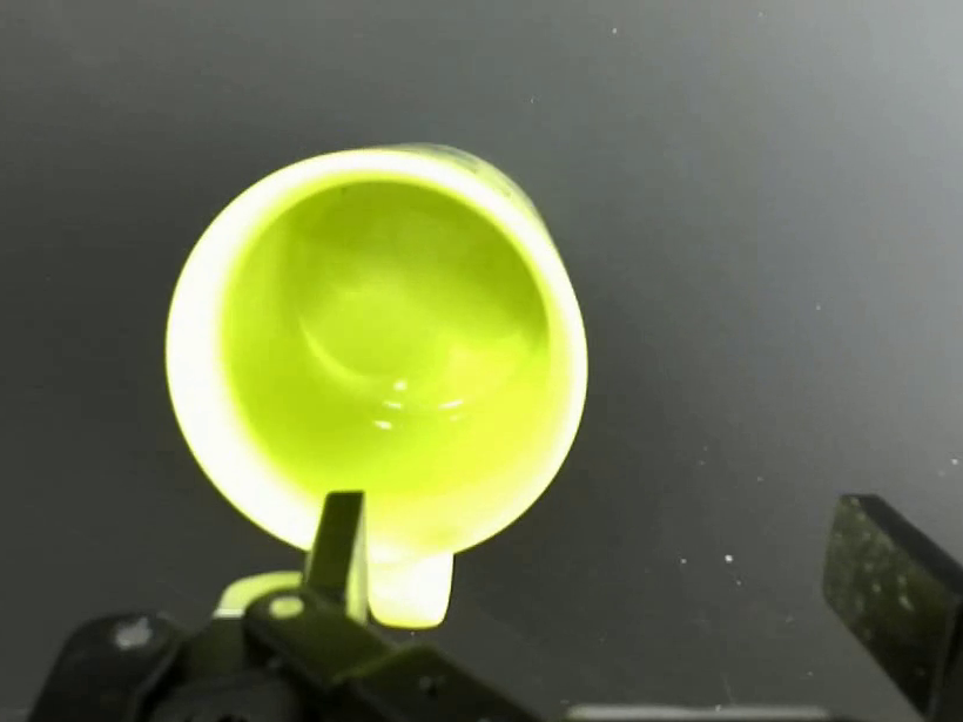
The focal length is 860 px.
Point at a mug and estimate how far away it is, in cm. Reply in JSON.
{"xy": [403, 295], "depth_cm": 26.3}
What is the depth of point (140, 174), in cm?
25.9
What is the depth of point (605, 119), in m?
0.24
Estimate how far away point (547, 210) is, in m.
0.25
